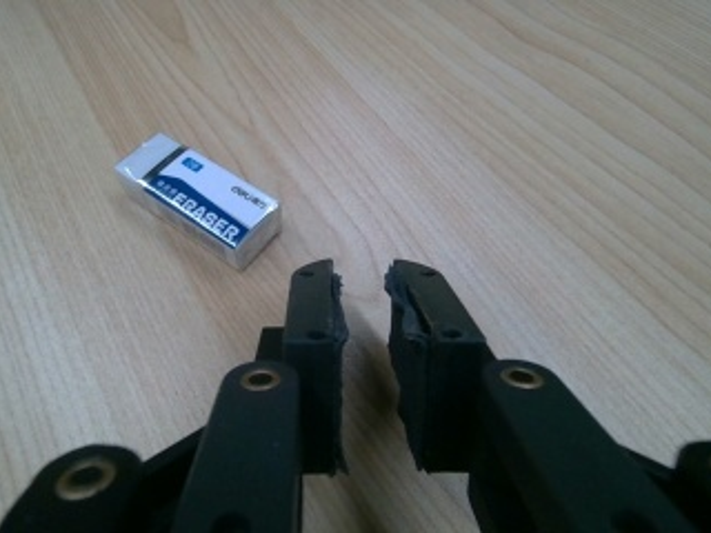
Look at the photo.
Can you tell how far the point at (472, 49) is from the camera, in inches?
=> 6.9 in
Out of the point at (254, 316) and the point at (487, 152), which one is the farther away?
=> The point at (487, 152)
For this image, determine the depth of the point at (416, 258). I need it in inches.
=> 5.0 in
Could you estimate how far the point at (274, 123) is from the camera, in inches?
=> 5.8 in
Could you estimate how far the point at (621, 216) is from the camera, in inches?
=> 5.5 in
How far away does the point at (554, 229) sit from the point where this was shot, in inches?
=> 5.3 in
